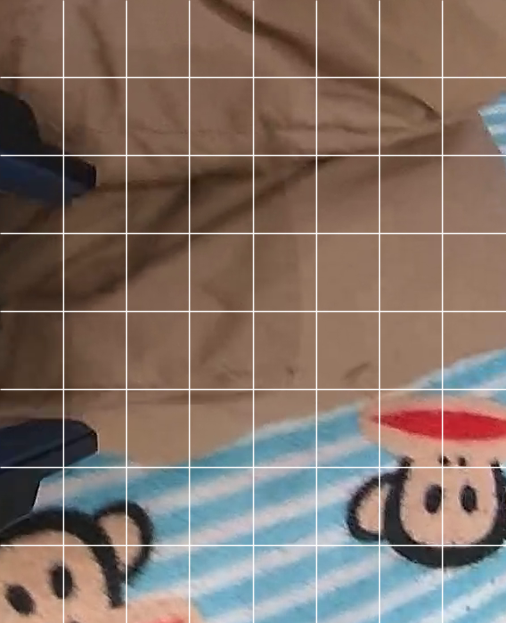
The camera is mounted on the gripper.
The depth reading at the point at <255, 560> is 7 inches.
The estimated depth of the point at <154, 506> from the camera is 7 inches.
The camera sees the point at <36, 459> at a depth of 3 inches.
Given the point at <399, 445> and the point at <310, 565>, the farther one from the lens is the point at <399, 445>.
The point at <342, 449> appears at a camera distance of 8 inches.
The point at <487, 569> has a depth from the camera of 7 inches.
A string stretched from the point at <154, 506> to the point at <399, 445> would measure 4 inches.
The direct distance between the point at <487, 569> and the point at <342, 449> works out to 3 inches.
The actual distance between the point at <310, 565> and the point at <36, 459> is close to 5 inches.
